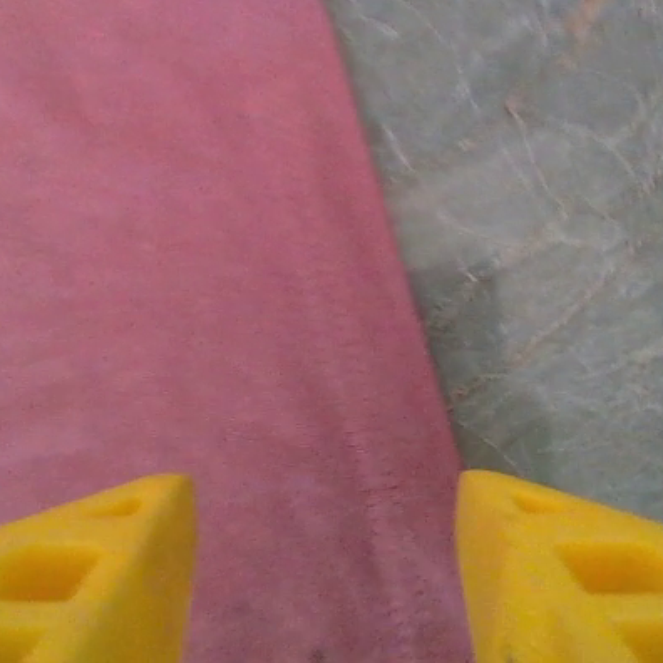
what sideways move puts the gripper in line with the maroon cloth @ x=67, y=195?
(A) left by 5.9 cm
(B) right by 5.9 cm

(A) left by 5.9 cm

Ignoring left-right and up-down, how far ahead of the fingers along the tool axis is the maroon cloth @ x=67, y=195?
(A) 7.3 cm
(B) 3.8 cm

(A) 7.3 cm

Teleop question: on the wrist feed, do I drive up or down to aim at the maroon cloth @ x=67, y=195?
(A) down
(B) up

(B) up

